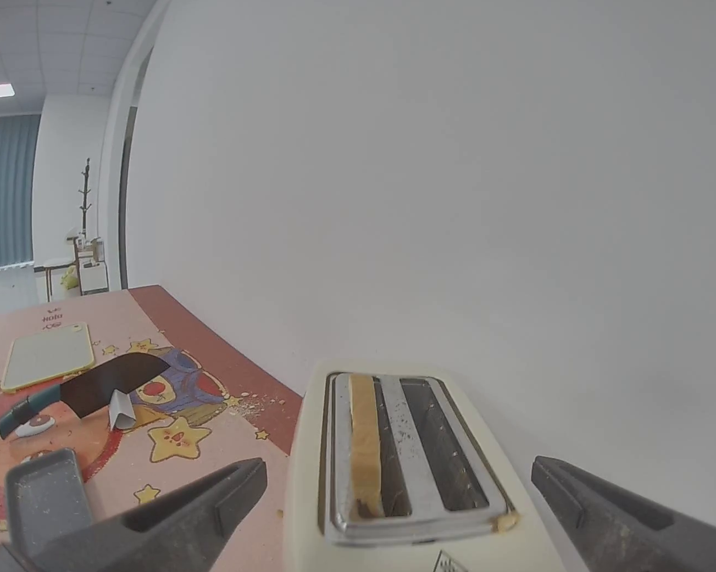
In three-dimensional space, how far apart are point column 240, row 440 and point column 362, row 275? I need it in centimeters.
26.5cm
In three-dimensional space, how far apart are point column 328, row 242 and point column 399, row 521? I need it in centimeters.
31.4cm
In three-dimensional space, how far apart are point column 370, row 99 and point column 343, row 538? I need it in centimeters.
39.4cm
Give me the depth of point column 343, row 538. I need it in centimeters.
9.5cm
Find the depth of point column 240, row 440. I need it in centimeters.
33.1cm
